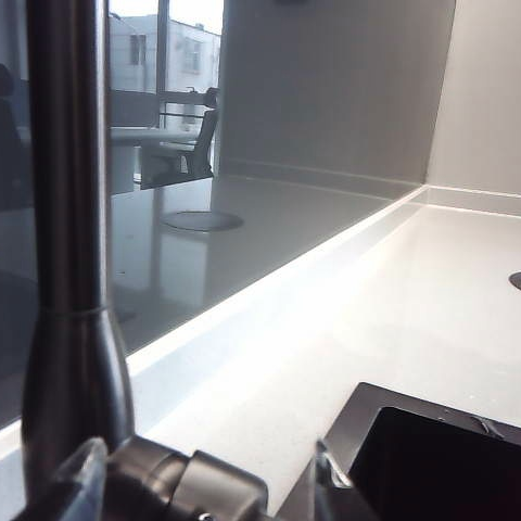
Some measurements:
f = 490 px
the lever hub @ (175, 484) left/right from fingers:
left 1.8 cm
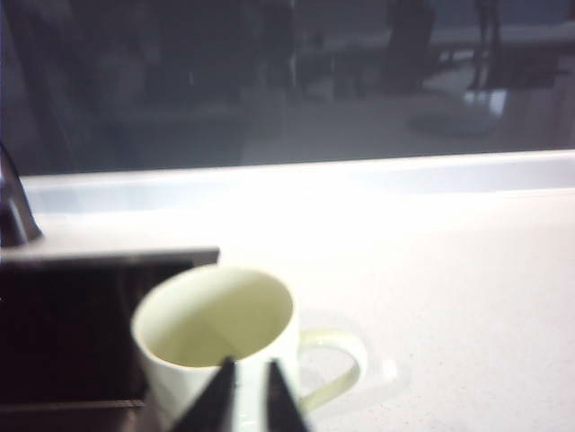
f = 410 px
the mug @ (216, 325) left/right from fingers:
left 4.2 cm
